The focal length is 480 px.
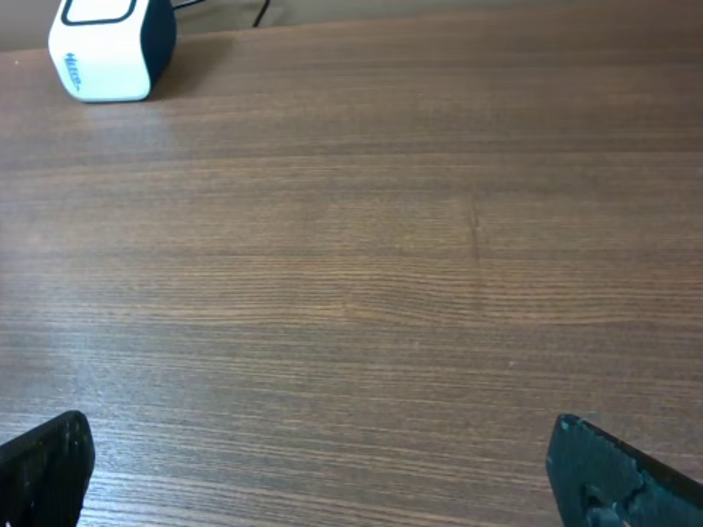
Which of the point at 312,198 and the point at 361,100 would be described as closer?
the point at 312,198

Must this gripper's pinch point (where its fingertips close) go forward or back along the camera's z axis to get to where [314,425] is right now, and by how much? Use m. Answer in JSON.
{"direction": "forward", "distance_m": 0.130}

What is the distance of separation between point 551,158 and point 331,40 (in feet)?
0.863

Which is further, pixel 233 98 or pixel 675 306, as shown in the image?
pixel 233 98

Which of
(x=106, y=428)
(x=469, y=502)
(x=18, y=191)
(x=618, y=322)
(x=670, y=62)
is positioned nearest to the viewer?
(x=469, y=502)

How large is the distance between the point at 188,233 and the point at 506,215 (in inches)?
8.16

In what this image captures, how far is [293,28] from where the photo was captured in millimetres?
504

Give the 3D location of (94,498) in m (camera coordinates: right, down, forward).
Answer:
(-0.117, 0.107, 0.208)

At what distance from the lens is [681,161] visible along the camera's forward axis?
0.327m

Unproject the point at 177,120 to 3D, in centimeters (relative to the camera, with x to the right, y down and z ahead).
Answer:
(-15.2, -12.5, 40.5)

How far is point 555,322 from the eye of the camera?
0.832ft

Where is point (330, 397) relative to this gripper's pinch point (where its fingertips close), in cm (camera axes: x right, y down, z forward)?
(-0.4, 3.1, 13.9)

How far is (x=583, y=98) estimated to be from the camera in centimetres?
38.1

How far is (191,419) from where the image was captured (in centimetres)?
23.0

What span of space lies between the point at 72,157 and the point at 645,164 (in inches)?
17.08

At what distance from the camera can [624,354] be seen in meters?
0.239

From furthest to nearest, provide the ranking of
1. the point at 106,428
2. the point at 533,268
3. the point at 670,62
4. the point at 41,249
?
1. the point at 670,62
2. the point at 41,249
3. the point at 533,268
4. the point at 106,428

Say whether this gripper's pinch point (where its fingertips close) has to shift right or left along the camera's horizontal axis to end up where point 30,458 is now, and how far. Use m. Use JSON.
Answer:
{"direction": "left", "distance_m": 0.045}

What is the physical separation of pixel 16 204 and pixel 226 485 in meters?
0.285

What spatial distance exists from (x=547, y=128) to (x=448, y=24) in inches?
7.49

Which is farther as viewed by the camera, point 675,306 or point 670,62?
point 670,62

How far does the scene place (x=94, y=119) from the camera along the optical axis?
0.418 m

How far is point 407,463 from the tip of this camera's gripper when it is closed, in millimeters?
133

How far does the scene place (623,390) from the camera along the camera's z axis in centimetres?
22.8

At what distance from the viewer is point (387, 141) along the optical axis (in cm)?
36.4

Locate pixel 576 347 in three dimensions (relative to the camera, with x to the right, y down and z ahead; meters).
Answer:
(0.111, 0.042, 0.244)

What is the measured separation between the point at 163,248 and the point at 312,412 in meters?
0.155
